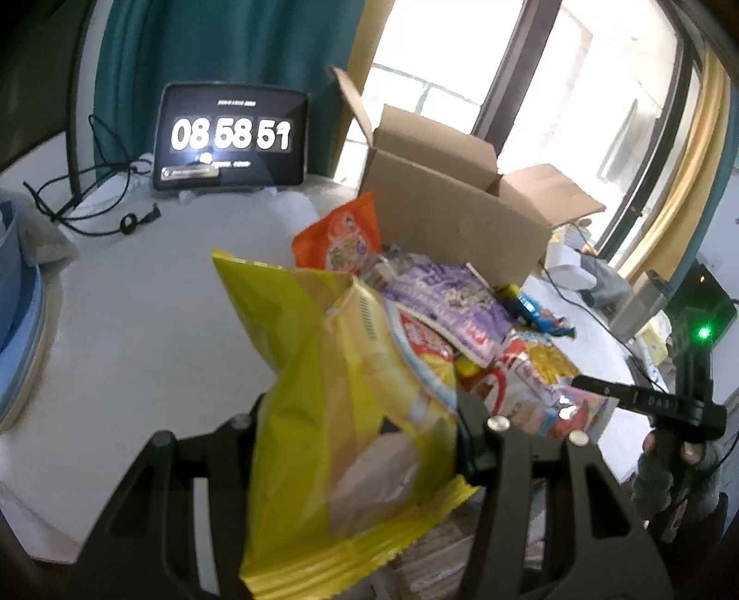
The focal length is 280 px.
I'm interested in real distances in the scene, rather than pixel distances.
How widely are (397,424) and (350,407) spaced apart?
0.044 feet

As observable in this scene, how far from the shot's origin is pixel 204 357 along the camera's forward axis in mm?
191

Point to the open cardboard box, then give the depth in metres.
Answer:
(453, 217), 0.314 metres

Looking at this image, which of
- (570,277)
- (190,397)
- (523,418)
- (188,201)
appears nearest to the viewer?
(523,418)

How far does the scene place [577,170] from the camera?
1885mm

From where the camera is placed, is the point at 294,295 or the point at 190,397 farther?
the point at 190,397

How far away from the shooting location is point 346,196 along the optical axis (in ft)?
1.573

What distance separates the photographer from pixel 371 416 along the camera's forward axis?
0.220 ft

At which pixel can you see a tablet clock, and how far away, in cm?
(231, 139), 33.9 cm

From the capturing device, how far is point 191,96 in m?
0.275

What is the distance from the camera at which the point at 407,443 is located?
0.217 feet

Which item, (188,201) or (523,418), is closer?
(523,418)

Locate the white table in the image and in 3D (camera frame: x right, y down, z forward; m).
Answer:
(139, 333), at (-0.191, 0.030, 0.178)

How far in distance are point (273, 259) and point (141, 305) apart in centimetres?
15.3

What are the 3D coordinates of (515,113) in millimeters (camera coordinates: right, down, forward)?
(354, -442, 499)

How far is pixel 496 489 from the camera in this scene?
0.168ft

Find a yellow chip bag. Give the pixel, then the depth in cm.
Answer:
(333, 393), 6.9 cm

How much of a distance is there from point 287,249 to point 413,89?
1.960 m

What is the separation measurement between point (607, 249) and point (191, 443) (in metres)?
1.394

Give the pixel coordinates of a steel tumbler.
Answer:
(642, 305)

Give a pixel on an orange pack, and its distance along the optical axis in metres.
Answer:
[342, 240], 0.248 metres

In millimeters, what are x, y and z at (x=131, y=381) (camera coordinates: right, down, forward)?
(-177, 63, 150)

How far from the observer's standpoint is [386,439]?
0.212 feet
